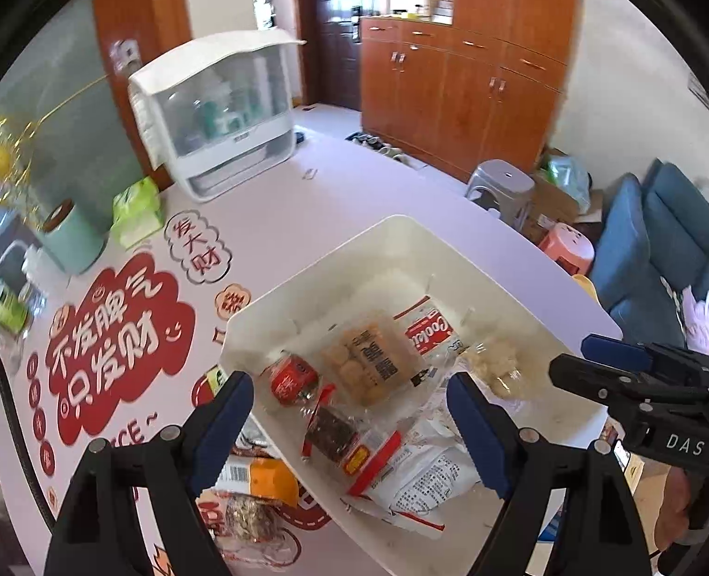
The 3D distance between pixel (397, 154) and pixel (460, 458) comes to 198.9 cm.
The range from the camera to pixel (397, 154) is 184.8 cm.
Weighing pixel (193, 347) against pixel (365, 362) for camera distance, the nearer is pixel (365, 362).
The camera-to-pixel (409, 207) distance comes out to 45.2 cm.
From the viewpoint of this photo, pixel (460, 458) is 19.1 cm away.
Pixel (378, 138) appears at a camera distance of 200.2 cm.
